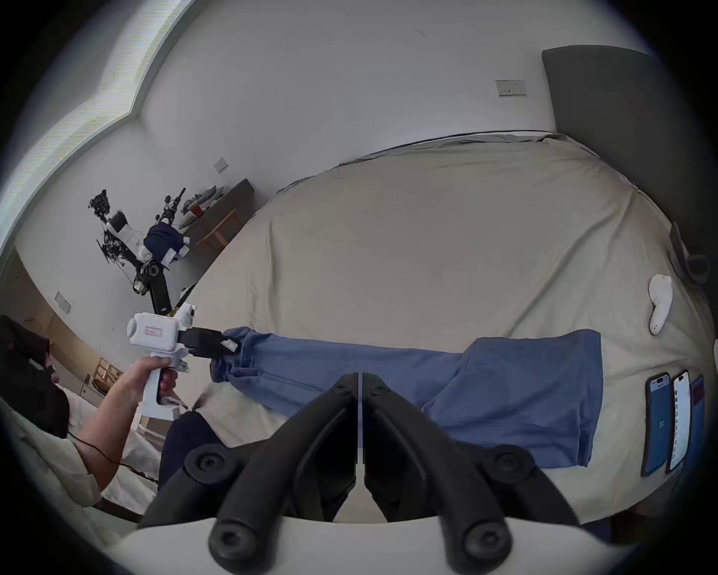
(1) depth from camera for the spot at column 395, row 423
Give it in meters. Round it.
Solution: Estimated at 0.06 meters.
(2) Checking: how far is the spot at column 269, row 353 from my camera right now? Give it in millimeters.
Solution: Looks like 389 millimeters.
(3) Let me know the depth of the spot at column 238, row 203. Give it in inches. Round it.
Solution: Maybe 58 inches.
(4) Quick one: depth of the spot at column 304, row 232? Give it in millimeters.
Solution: Estimated at 728 millimeters.
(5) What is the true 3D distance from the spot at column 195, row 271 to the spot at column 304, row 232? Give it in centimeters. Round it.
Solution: It's about 183 centimeters.
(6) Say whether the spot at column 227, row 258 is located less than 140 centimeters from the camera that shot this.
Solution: yep
